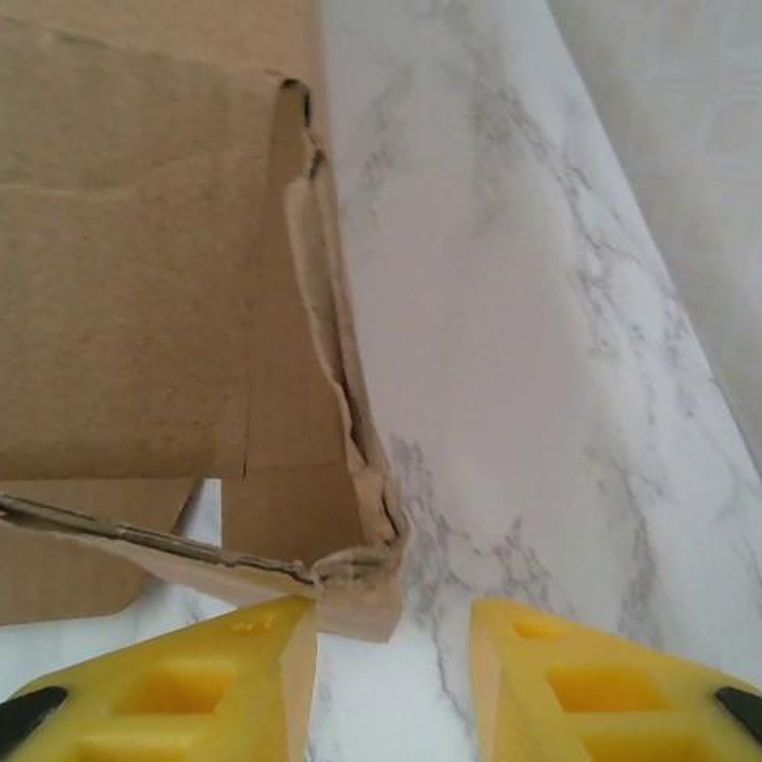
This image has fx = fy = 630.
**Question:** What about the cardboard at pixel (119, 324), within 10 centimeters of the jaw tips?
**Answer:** nope

